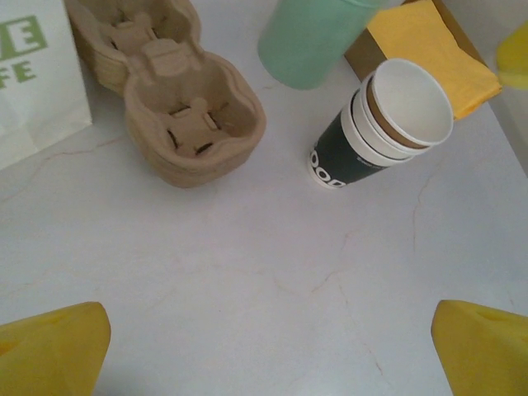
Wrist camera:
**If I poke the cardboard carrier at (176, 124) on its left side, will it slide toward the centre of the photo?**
yes

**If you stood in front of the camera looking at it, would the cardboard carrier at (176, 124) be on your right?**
yes

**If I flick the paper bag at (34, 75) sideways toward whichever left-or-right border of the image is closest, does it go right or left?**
left

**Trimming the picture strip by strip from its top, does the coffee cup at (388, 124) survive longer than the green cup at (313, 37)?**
yes

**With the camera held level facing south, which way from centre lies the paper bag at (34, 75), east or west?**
east

